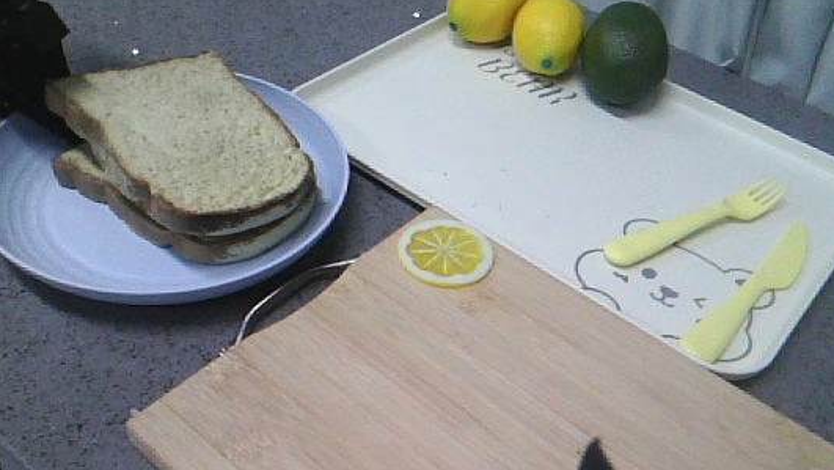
- open gripper how much for the green fruit?
- The physical width of the green fruit comes out to 6.5 centimetres.
- Tell me how far into the scene the green fruit sits, measured from the camera.
- Seen from the camera, the green fruit lies at a depth of 58.3 centimetres.
